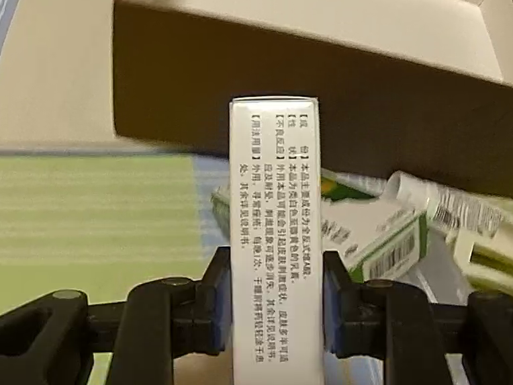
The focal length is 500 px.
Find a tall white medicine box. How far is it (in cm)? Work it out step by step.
Location: (274, 224)
Edges: (230, 247), (321, 246)
Apparent size = √((321 − 230)² + (247 − 246)²) = 91 px
Real size ≈ 2.4 cm
Distance from the camera = focal length × real size ÷ apparent size = 500 × 2.4 ÷ 91 = 13.2 cm
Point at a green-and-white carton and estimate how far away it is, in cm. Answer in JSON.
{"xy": [381, 244], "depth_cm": 22.2}
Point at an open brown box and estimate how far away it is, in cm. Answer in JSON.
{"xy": [362, 130], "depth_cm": 30.6}
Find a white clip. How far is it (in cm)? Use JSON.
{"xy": [503, 267], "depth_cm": 31.6}
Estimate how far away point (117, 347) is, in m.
0.076
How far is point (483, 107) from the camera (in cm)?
28.1
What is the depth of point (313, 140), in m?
0.135
